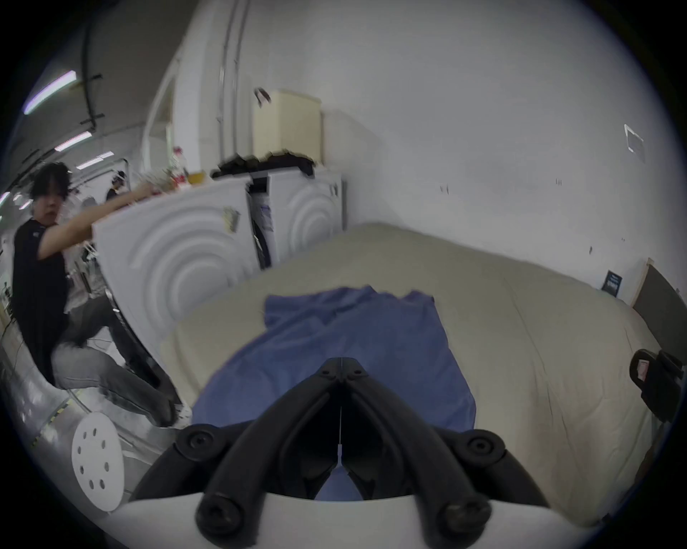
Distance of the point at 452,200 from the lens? The point at 452,200 appears at a camera distance of 95.0cm.
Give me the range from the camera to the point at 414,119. Along the camera's viewing axis, the point at 414,119 is 85.0cm out.
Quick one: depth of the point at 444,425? In this image, the depth of the point at 444,425 is roughly 23.6cm.
